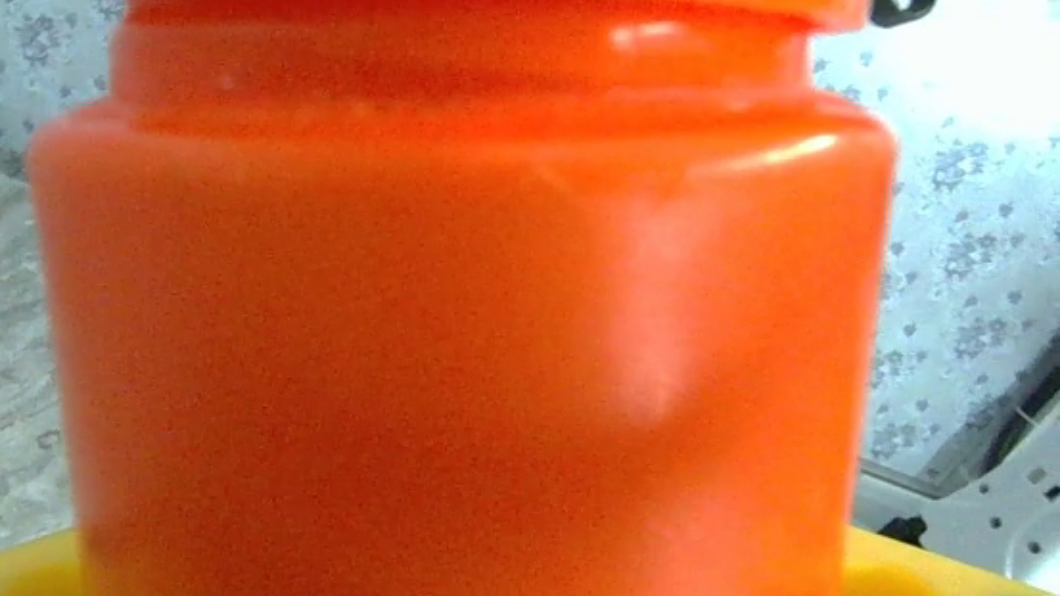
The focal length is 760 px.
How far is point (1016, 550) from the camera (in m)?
0.345
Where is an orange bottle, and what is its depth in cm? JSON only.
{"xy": [460, 219], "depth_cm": 4.2}
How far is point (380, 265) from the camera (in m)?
0.043
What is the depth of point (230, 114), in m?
0.046
